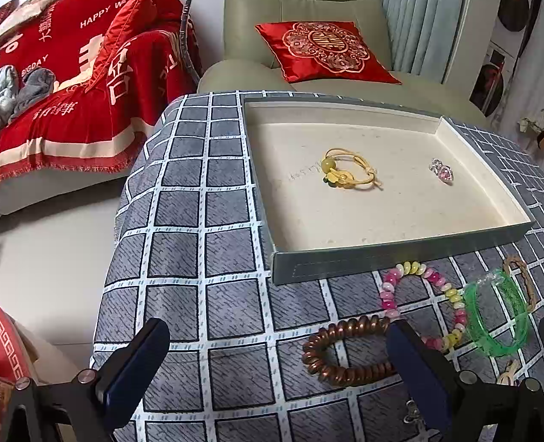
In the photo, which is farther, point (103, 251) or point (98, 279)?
point (103, 251)

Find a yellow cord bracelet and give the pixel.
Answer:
(349, 170)

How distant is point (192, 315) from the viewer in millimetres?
146

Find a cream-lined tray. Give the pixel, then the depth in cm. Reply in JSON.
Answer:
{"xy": [360, 258], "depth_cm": 15.2}

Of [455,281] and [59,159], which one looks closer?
[455,281]

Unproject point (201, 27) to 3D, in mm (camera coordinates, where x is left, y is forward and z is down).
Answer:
(384, 1118, -1065)

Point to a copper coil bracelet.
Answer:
(343, 355)

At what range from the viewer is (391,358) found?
9.2 centimetres

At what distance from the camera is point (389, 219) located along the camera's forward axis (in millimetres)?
200

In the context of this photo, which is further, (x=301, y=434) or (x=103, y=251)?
(x=103, y=251)

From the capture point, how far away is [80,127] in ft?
2.059

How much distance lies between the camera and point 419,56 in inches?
36.48

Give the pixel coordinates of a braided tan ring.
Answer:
(525, 277)

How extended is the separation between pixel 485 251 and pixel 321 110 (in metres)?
0.238

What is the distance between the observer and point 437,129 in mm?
319

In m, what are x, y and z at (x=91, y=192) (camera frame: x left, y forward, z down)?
(0.819, 0.991, -0.148)

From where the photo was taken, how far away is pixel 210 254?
0.178m

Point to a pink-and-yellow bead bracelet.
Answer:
(424, 299)

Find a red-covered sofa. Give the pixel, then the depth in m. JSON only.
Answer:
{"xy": [93, 106], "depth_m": 0.619}

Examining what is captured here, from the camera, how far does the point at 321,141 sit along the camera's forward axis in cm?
27.3

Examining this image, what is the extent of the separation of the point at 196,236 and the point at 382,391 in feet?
0.524

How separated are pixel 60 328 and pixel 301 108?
93.4cm

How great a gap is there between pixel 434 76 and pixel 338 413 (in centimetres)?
135.9
